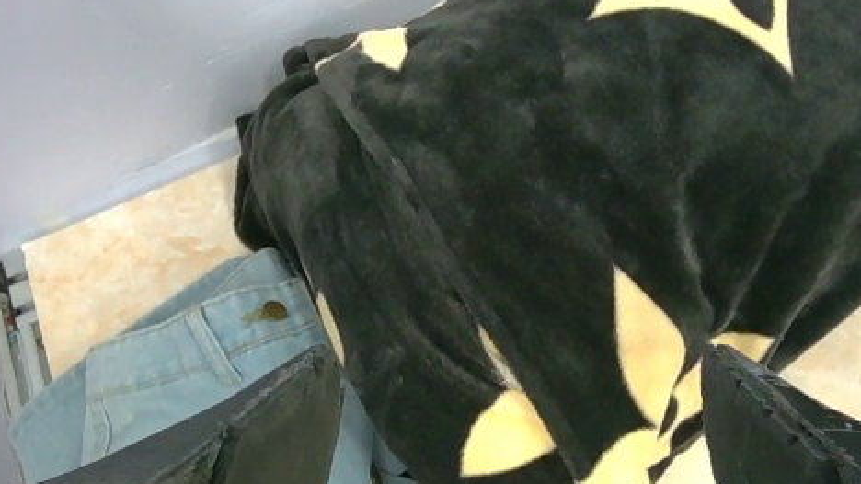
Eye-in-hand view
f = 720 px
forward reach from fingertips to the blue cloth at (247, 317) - 7.8 in
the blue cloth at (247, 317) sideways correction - Left 7.1 in
